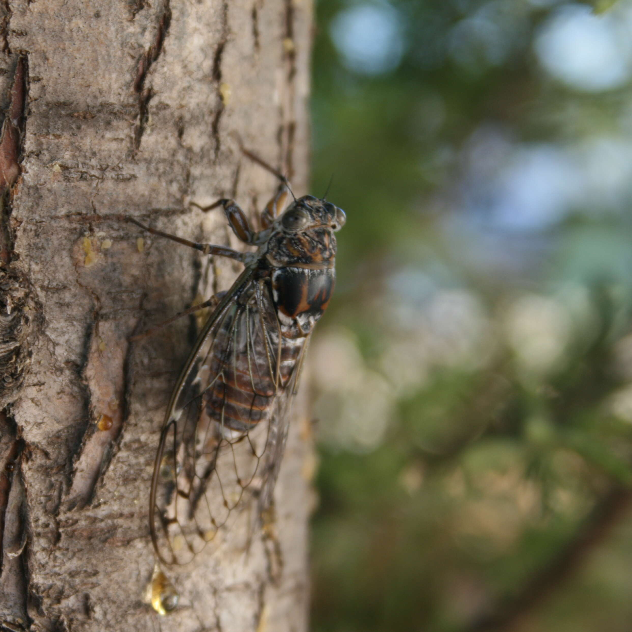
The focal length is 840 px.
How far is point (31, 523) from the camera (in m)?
0.073
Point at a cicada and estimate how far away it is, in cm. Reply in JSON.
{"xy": [242, 370], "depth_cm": 9.4}
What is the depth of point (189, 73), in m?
0.078
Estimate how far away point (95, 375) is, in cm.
7.5
